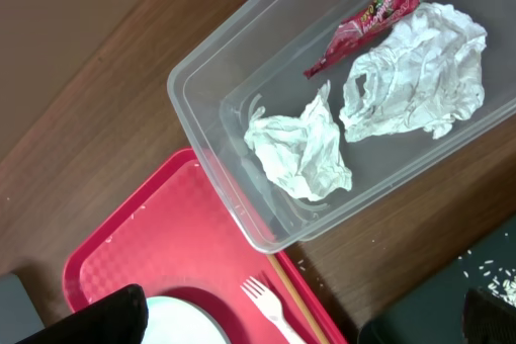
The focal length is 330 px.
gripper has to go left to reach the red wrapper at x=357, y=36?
No.

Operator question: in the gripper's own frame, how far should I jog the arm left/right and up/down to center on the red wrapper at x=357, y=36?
5.0 cm to the right, 6.7 cm up.

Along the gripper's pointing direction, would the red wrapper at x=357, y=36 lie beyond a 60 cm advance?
No.

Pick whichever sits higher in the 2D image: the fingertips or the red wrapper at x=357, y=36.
The red wrapper at x=357, y=36.

